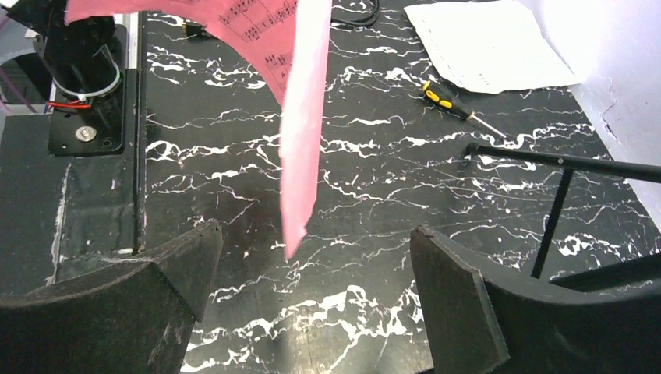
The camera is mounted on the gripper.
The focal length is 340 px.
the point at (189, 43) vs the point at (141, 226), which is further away Farther: the point at (189, 43)
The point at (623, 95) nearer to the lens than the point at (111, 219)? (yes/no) No.
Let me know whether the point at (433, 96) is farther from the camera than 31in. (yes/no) No.
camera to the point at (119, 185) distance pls Depth: 14.1in.
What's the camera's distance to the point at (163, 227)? It's about 13.7in away.
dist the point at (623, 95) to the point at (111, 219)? They're about 30.5in apart.
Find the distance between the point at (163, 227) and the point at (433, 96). Roughly 15.9in in a straight line.
